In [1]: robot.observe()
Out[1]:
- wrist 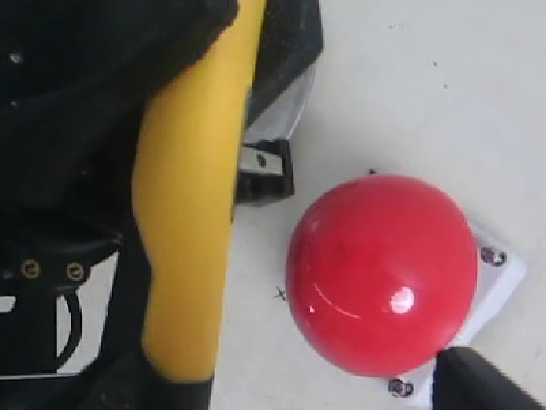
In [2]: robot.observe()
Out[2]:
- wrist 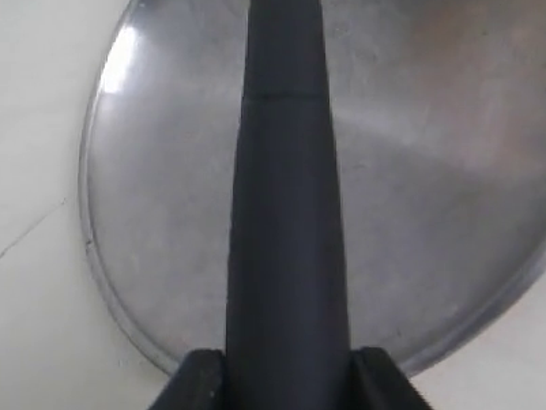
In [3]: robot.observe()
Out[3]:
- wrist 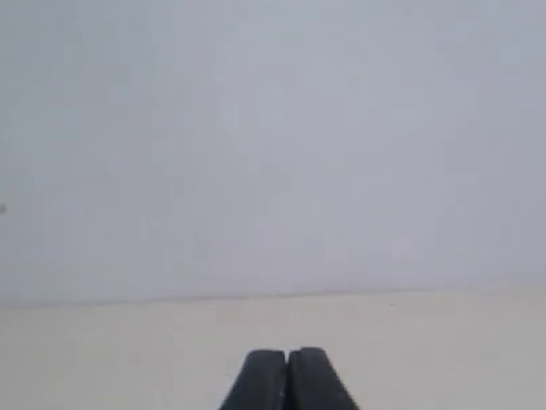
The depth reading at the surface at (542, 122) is 21.8in.
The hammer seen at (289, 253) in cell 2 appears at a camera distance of 4.2in.
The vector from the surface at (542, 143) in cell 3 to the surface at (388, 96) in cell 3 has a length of 5.3in.
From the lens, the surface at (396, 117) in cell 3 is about 22.4in away.
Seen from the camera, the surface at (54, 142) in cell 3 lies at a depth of 24.8in.
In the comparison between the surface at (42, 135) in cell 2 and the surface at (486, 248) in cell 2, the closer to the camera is the surface at (486, 248) in cell 2.
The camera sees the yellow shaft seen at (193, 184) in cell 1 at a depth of 4.6in.
